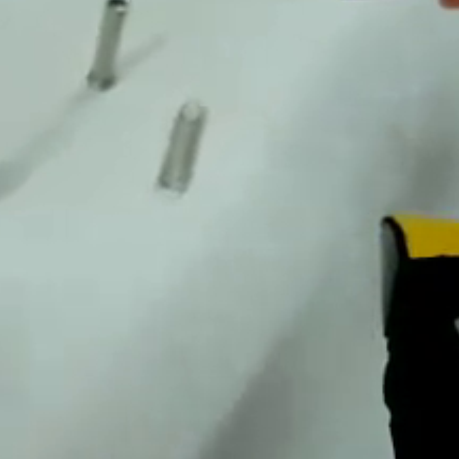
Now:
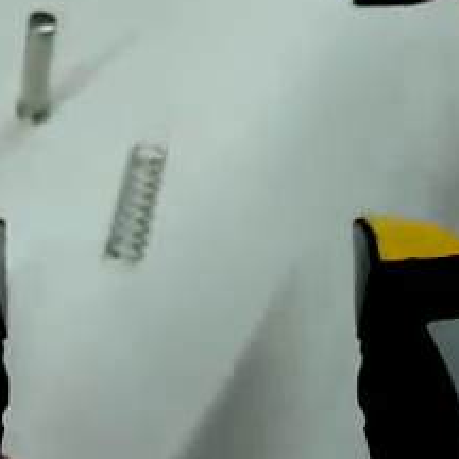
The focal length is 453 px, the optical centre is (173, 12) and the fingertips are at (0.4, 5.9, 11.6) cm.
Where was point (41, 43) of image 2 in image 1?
[115, 21]
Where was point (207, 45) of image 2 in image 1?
[239, 35]
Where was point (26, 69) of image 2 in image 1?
[100, 44]
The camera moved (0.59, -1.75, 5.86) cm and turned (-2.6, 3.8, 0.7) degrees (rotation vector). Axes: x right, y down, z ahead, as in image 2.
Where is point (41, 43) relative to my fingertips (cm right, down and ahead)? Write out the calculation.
In image 1: (115, 21)
Lens distortion: too large to triangulate
Depth ≈ 16.6 cm
Right of the camera ≈ -5.0 cm
Down from the camera ≈ 1.2 cm
From the fingertips = (right, down, depth) - fingertips = (-5.0, 1.2, 16.6) - (0.4, 5.9, 11.6) = (-5.4, -4.7, 5.0) cm
Between the fingers? no
